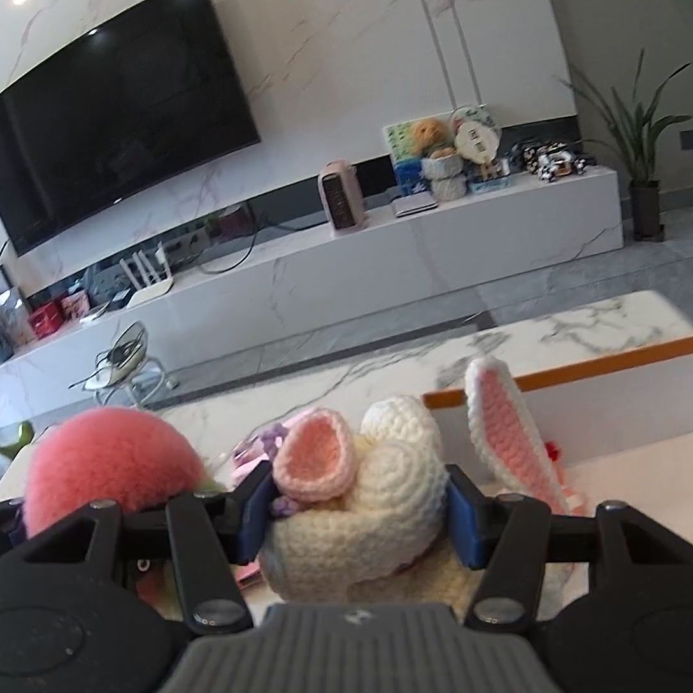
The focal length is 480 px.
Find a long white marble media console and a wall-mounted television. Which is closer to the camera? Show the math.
Long white marble media console: pixel (303, 281), depth ≈ 162.8 cm
Wall-mounted television: pixel (144, 100), depth ≈ 139.7 cm
Compare the depths: 139.7 < 162.8
Answer: wall-mounted television
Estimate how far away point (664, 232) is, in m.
1.56
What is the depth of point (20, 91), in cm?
129.7
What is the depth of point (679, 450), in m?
0.37
